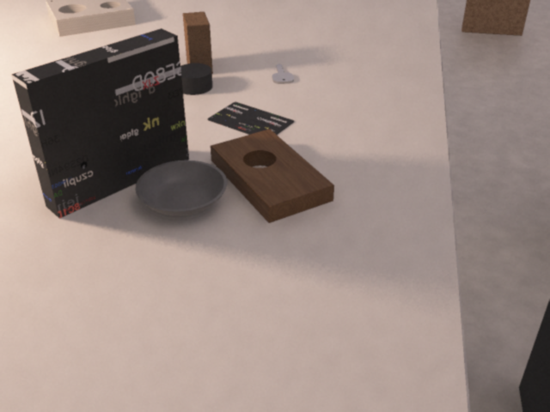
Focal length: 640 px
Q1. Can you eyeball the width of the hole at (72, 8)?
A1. 4.1 centimetres

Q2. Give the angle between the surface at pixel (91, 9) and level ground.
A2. 0 degrees

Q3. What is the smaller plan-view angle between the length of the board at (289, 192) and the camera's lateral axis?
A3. 60 degrees

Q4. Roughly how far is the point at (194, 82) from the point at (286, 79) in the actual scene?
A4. 11.8 centimetres

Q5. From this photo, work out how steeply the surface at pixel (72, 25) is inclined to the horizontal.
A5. 90 degrees

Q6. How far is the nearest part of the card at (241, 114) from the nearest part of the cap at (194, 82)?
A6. 4.4 centimetres

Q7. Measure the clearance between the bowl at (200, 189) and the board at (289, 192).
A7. 1.1 centimetres

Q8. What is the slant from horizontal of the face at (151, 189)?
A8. 43 degrees

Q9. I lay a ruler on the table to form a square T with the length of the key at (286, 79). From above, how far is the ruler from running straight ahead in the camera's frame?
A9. 83 degrees

